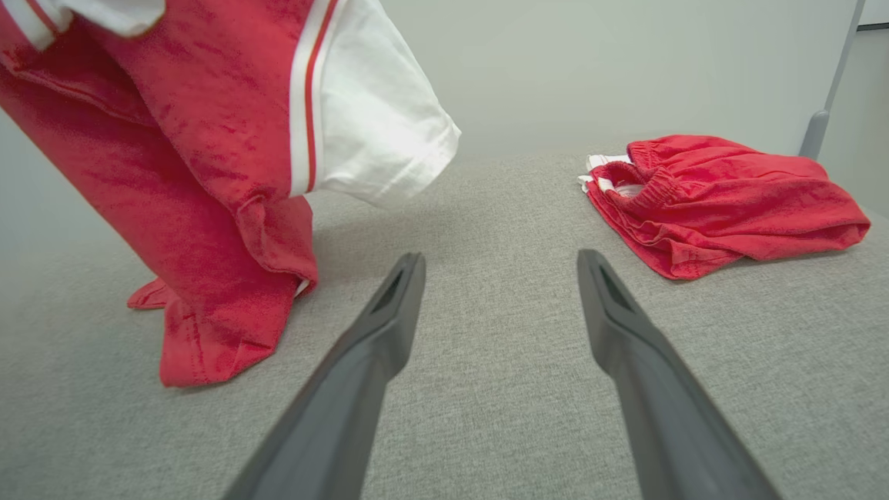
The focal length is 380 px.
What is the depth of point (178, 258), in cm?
20.5
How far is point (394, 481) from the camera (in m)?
0.170
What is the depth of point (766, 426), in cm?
16.9
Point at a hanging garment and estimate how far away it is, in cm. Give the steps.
Pixel: (218, 134)
Edge pixels: (77, 189), (382, 8)
Span in the image = sqrt((382 - 77)**2 + (189 - 8)**2) = 355 px
Real span ~ 18.6 cm
Distance = focal length * real span / span in the image = 380 * 18.6 / 355 = 19.9 cm
